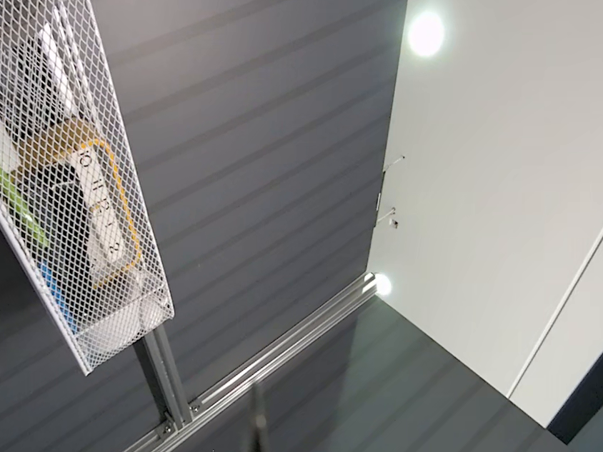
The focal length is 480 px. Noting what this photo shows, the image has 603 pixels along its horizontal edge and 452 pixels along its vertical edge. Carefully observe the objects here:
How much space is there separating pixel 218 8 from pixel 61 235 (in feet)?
0.89

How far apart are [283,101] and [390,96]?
229 mm

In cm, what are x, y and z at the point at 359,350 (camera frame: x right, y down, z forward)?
(10.3, 21.9, 88.9)

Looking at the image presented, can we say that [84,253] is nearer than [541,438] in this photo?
Yes

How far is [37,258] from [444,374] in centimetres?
72.8

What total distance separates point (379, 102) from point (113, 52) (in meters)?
0.43

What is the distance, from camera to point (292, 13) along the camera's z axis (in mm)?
568

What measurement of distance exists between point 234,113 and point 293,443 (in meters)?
0.49

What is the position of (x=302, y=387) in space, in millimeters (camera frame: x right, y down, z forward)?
(-1, 266, 818)

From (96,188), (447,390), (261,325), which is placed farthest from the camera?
(447,390)

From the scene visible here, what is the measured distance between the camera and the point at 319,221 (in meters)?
0.79

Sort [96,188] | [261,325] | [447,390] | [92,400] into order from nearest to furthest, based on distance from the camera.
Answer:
[96,188] < [92,400] < [261,325] < [447,390]

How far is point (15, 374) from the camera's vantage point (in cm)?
49.3

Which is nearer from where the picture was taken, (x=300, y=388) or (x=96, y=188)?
(x=96, y=188)

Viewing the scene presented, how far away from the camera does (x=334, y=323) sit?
2.981 ft

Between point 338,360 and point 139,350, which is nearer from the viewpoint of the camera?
point 139,350

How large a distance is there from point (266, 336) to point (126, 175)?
483 mm

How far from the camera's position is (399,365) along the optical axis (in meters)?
0.87

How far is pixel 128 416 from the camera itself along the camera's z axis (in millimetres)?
665

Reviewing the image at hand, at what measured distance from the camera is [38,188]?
0.34 m

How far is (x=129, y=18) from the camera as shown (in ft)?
1.44

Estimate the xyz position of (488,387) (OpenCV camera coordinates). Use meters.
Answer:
(0.321, 0.269, 0.860)

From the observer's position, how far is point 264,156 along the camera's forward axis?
631 millimetres
